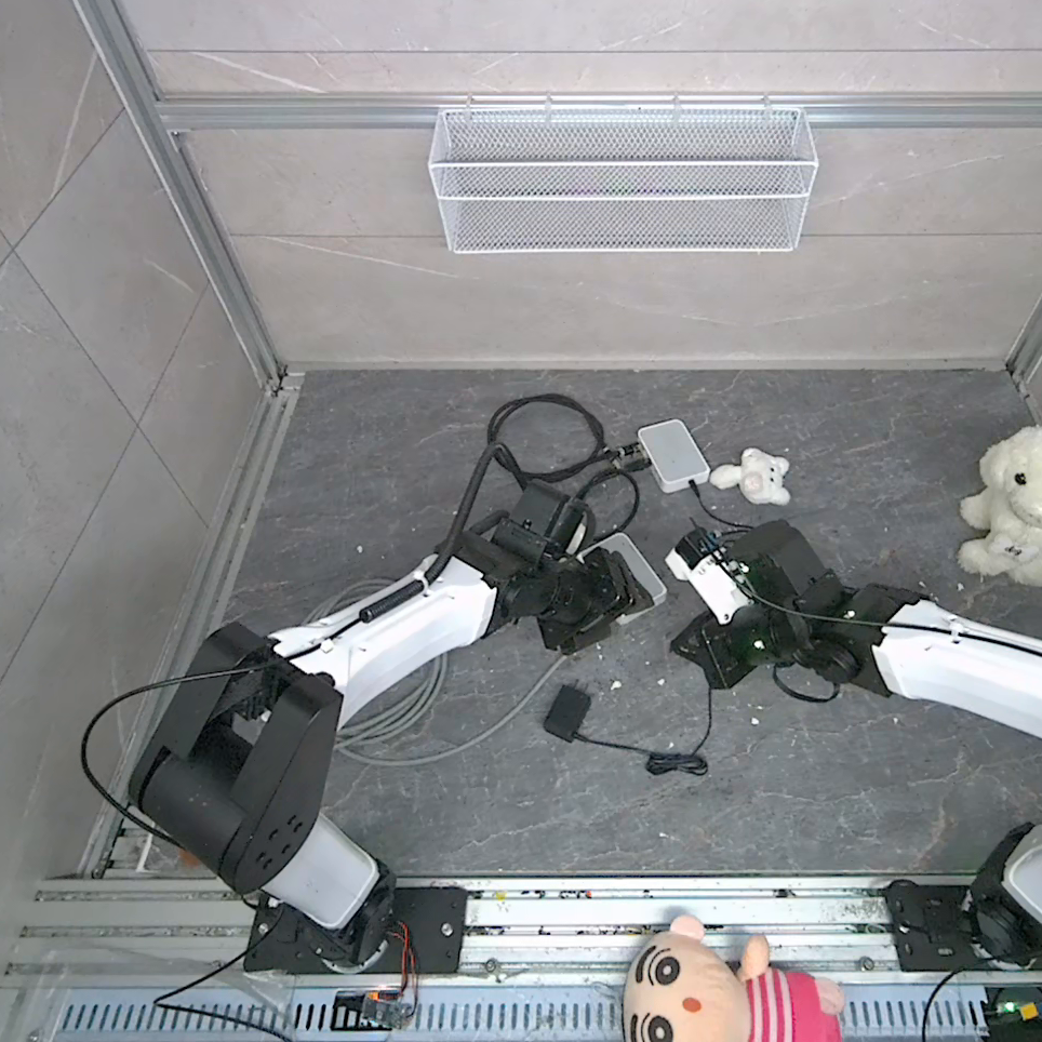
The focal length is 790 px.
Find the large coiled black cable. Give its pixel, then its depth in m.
(519, 402), 1.187 m
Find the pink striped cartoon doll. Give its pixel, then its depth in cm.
(690, 979), 65.9 cm
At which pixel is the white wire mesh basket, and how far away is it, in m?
(620, 189), 0.963 m
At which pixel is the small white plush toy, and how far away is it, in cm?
(758, 476), 105.2 cm
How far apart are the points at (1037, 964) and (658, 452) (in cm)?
68.4
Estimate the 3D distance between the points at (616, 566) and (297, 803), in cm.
39.8
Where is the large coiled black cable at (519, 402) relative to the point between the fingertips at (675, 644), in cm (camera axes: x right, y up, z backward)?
-20.8, 27.6, -33.2
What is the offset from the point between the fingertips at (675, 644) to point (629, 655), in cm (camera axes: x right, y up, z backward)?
-4.8, -3.3, -7.7
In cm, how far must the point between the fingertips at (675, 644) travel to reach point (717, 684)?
10.5
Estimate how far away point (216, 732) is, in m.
0.484
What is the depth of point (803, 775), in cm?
84.6
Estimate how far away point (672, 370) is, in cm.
123.4
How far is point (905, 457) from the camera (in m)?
1.127
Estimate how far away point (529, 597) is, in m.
0.672
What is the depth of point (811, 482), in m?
1.099
